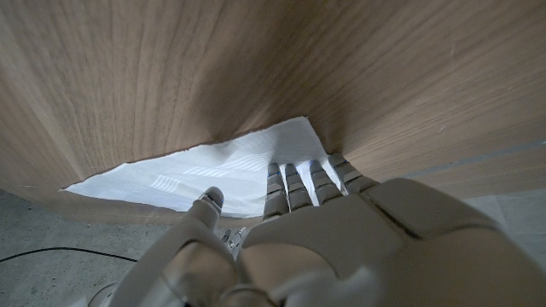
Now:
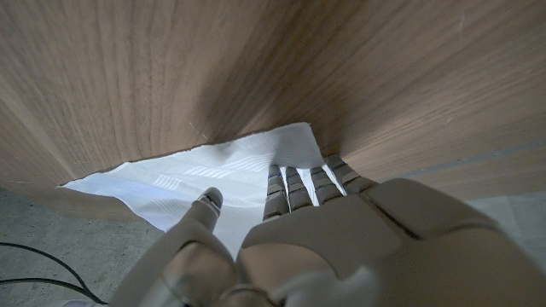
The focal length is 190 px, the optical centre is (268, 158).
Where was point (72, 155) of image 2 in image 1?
[87, 161]
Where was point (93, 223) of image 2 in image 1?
[92, 226]
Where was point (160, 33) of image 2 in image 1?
[193, 57]
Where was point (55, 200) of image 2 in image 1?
[58, 204]
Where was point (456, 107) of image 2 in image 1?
[449, 117]
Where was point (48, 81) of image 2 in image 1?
[81, 95]
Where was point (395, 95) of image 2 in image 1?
[395, 107]
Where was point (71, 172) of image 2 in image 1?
[81, 177]
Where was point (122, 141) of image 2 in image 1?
[138, 148]
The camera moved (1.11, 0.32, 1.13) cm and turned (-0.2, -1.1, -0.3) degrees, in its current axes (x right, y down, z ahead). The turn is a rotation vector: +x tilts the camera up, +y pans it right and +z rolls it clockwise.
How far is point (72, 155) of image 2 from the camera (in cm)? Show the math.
In image 1: (87, 161)
Lens distortion: small
Without the rotation = (87, 161) rotated by (0.2, 1.1, 0.3) degrees = (94, 159)
Disparity in x = 94 − 72 = 22 px
Pixels from centre = 94 − 268 = -174 px
Depth = (focal length × move right − pixels from centre × move ahead) / disparity = (190 × 1.11 − (-174) × 1.13) / 22 = (210.9 − (-196.62)) / 22 = 407.52 / 22 = 18.5 cm
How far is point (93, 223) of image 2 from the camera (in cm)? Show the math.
In image 1: (92, 226)
Lens distortion: small, but non-square pixels can throw off triangulation
Depth by eye ≈ 71.9 cm
